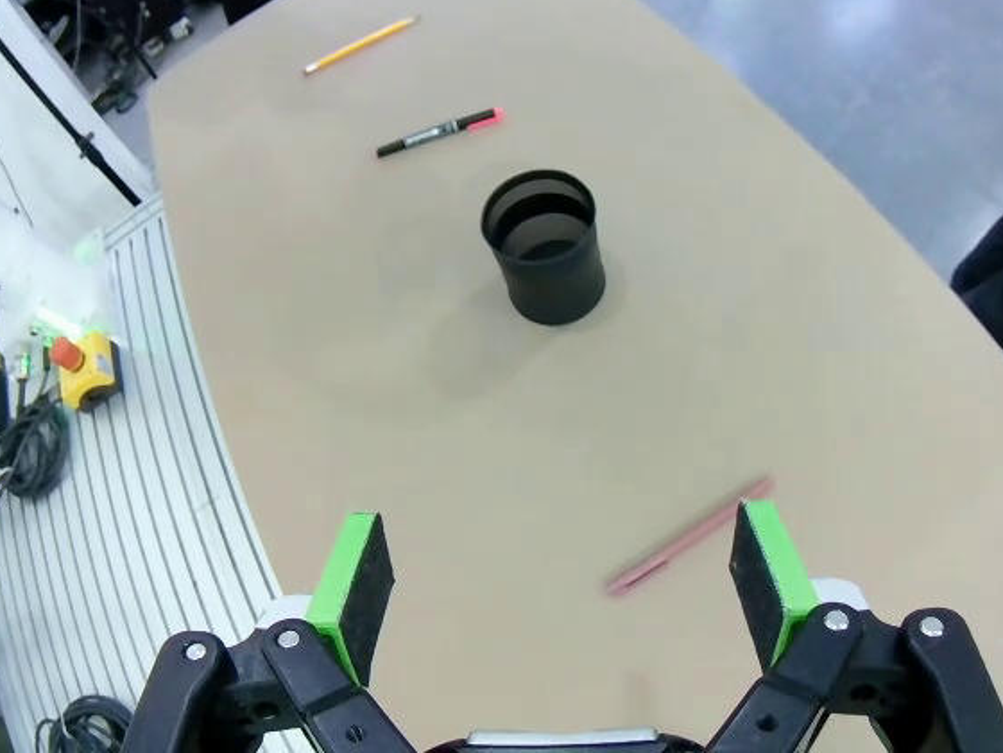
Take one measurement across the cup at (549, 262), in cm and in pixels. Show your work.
Actual size ≈ 12.2 cm
Endpoints: (527, 172), (565, 323)
Apparent size = √((565 − 527)² + (323 − 172)²) = 156 px
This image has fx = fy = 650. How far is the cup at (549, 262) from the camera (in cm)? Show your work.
Depth = focal length × actual size / apparent size = 650 × 12.2 / 156 = 50.8 cm
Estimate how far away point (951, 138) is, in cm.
168.0
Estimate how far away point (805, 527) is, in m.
0.429
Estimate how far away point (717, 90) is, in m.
0.609
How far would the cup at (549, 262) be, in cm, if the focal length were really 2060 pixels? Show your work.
Depth = focal length × actual size / apparent size = 2060 × 12.2 / 156 = 161.1 cm
